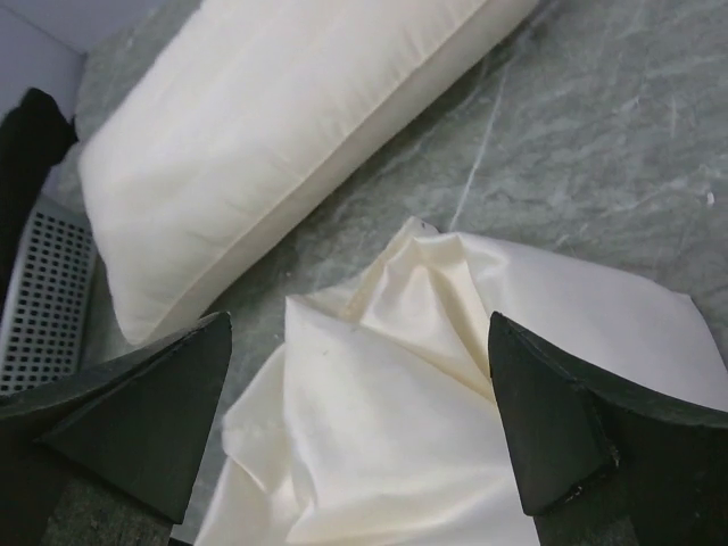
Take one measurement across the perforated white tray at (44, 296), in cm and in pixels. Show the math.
Actual size ≈ 9.5 cm
Edge pixels: (8, 292), (86, 304)
Apparent size = √((86 − 8)² + (304 − 292)²) = 79 px
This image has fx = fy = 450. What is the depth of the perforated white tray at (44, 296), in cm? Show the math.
Distance from the camera = focal length × actual size / apparent size = 450 × 9.5 / 79 = 54.1 cm
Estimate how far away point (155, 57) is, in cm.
65.4
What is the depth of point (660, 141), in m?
0.291
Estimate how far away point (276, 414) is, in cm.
34.9
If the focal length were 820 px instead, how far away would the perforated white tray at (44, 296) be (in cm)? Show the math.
Distance from the camera = focal length × actual size / apparent size = 820 × 9.5 / 79 = 98.6 cm
